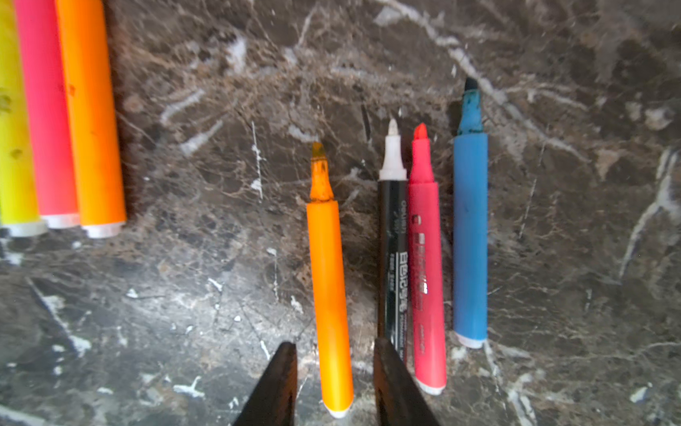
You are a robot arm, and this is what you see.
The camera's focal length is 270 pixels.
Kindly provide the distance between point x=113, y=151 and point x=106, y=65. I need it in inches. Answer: around 1.4 inches
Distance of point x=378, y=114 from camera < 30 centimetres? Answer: yes
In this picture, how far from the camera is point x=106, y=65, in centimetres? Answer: around 11.5 centimetres
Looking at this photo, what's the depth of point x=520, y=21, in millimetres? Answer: around 136 millimetres
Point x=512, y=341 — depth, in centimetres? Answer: around 15.3 centimetres
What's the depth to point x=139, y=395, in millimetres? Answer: around 136 millimetres
